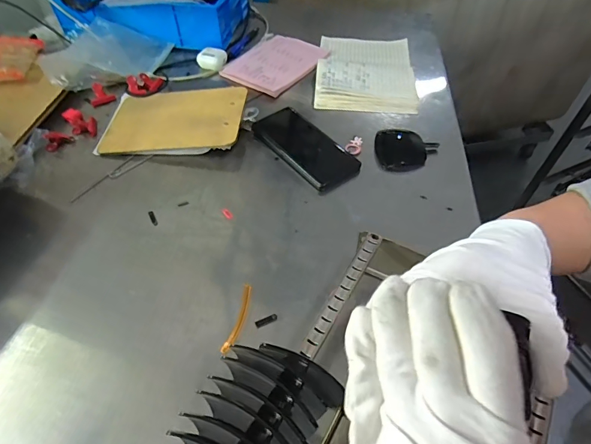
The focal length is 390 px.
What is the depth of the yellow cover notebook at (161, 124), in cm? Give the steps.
Edges: (107, 126), (242, 117)
True span across the line of sight ≈ 20.8 cm
Apparent span = sqrt((242 - 107)^2 + (126 - 117)^2) = 135 px
Depth = focal length * true span / apparent span = 390 * 20.8 / 135 = 60.1 cm
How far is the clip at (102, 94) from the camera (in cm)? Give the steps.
Edges: (91, 100), (116, 100)
True span across the line of sight ≈ 4.2 cm
Apparent span = 116 - 91 = 25 px
Depth = focal length * true span / apparent span = 390 * 4.2 / 25 = 65.5 cm
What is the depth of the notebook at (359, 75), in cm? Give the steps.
Edges: (315, 75), (414, 75)
True span across the line of sight ≈ 17.9 cm
Apparent span = 414 - 315 = 99 px
Depth = focal length * true span / apparent span = 390 * 17.9 / 99 = 70.5 cm
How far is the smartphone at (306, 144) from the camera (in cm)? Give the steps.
Edges: (268, 115), (346, 181)
True span across the line of sight ≈ 15.2 cm
Apparent span = sqrt((346 - 268)^2 + (181 - 115)^2) = 102 px
Depth = focal length * true span / apparent span = 390 * 15.2 / 102 = 58.1 cm
